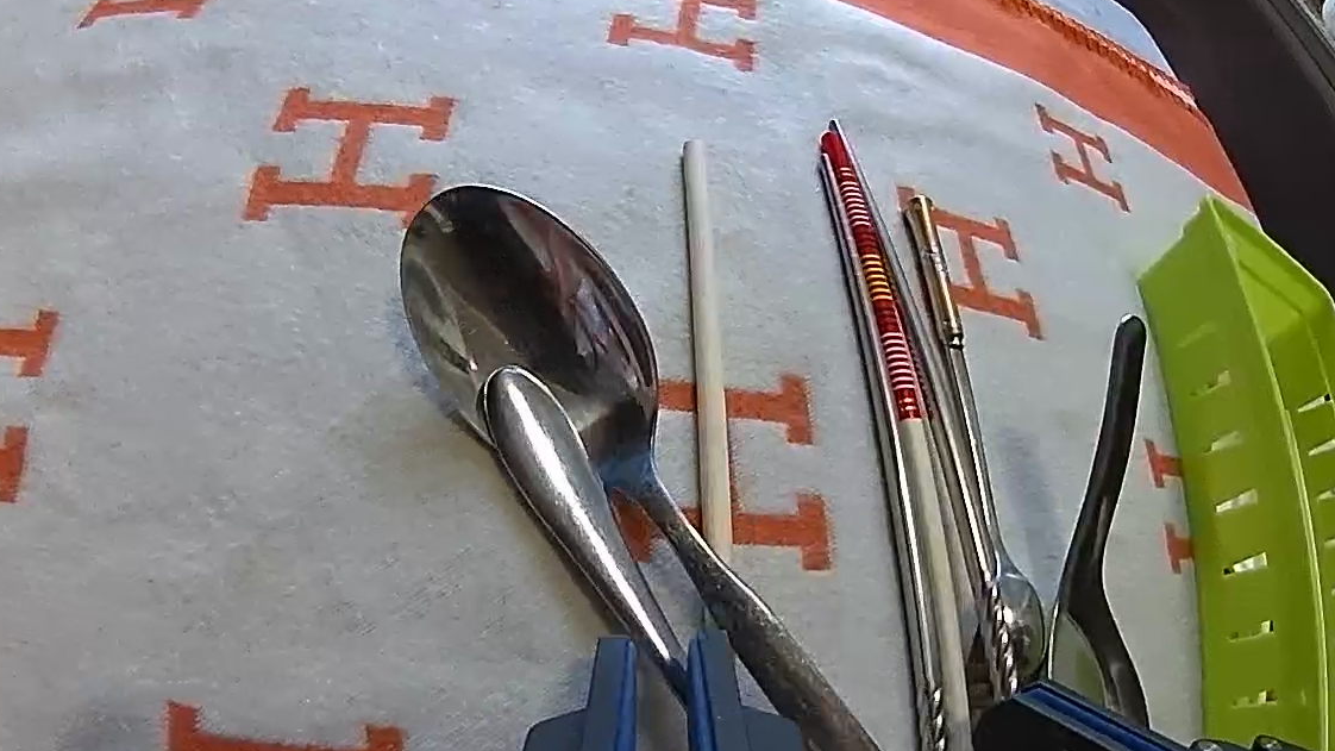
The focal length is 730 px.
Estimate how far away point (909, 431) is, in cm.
16.5
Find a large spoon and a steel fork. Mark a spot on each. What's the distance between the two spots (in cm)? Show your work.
Large spoon: pixel (532, 300), depth ≈ 13.3 cm
Steel fork: pixel (556, 479), depth ≈ 13.3 cm
Offset in the image plane ≈ 3.4 cm
Depth offset = 13.3 − 13.3 = 0.0 cm
Straight-line distance = √(offset in the image plane² + depth offset²) = √(3.4² + 0.0²) = 3.4 cm
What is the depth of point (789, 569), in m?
0.150
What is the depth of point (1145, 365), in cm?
21.1
